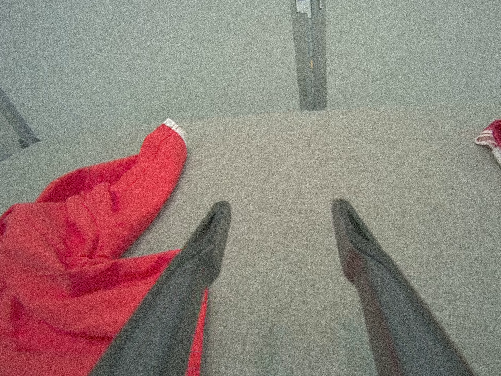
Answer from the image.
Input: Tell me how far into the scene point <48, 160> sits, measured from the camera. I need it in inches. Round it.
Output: 17
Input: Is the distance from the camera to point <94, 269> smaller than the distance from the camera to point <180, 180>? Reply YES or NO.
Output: YES.
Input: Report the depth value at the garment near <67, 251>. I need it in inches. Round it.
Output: 8
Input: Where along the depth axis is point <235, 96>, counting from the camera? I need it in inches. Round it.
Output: 29
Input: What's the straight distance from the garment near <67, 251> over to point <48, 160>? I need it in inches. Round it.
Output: 12
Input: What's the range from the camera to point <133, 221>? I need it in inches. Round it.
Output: 9
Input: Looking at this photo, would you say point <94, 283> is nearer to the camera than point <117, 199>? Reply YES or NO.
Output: YES.
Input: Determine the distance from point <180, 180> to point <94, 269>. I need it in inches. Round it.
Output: 5
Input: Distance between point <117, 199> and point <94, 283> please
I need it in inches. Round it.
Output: 3
